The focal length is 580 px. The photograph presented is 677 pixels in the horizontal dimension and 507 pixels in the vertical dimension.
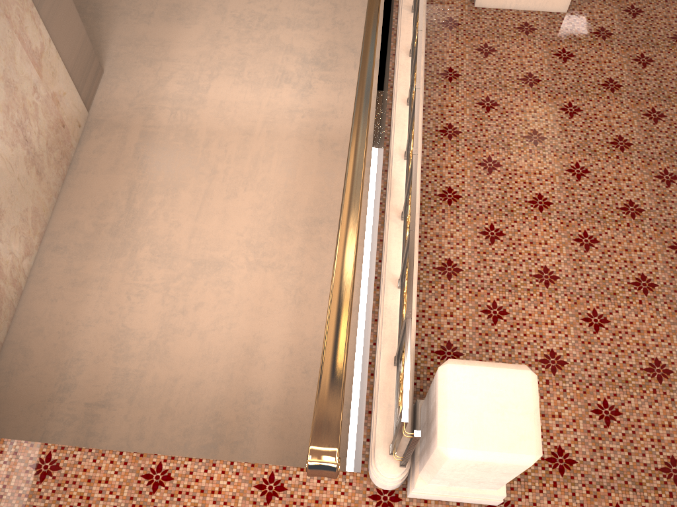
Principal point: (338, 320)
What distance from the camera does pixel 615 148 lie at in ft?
12.6

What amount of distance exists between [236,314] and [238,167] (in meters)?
2.15

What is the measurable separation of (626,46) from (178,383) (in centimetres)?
509

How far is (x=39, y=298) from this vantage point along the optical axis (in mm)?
6710

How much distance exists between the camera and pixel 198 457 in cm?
592

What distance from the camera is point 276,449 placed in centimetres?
595

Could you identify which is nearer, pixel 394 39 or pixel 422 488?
pixel 422 488

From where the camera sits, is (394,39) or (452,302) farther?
(394,39)

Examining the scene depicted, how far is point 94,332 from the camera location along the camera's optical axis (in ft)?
21.4

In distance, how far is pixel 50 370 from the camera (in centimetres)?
632

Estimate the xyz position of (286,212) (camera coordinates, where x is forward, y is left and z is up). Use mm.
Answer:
(7259, 647, 1340)

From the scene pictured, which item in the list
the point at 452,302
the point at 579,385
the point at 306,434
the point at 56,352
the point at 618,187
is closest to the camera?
the point at 579,385

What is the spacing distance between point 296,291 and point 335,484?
4.07m

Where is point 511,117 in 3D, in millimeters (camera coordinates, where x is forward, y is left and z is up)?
(3968, -1178, 1381)

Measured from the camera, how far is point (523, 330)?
3.27m

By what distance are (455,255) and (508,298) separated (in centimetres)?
41

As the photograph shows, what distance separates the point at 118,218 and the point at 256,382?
2.82 m

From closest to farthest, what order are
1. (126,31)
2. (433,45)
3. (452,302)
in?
(452,302) < (433,45) < (126,31)

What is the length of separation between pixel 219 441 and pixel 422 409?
3.72 metres

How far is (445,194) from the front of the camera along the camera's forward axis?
3.68 metres

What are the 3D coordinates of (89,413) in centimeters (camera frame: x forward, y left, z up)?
(611, 261, -98)

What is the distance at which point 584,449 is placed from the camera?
2971 mm

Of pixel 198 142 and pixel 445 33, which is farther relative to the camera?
pixel 198 142
